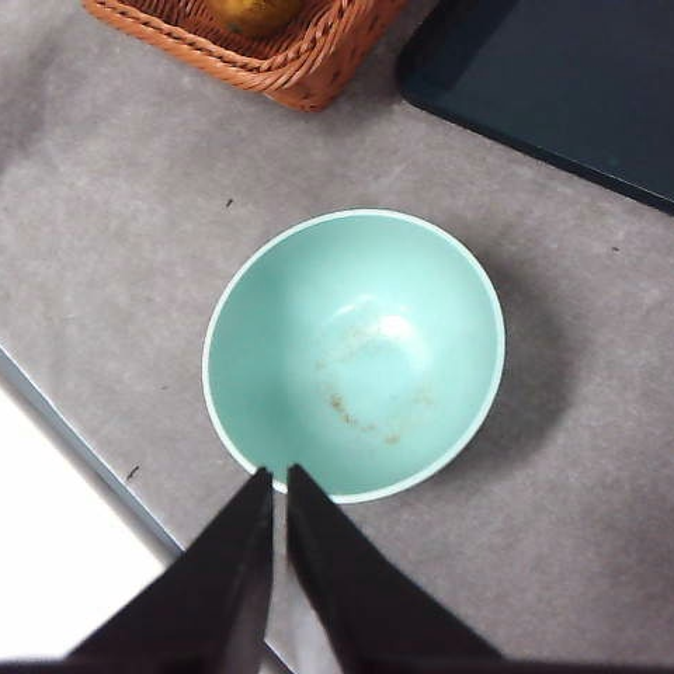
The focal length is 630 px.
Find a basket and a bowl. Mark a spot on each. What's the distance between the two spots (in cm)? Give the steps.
Basket: at (301, 66), depth ≈ 29.7 cm
Bowl: at (354, 350), depth ≈ 30.3 cm
Gap across the image ≈ 13.5 cm
Depth gap = 30.3 − 29.7 = 0.6 cm
Distance = √(gap across the image² + depth gap²) = √(13.5² + 0.6²) = 13.5 cm
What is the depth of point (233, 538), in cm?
9.2
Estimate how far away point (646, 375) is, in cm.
25.5
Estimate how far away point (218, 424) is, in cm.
26.2
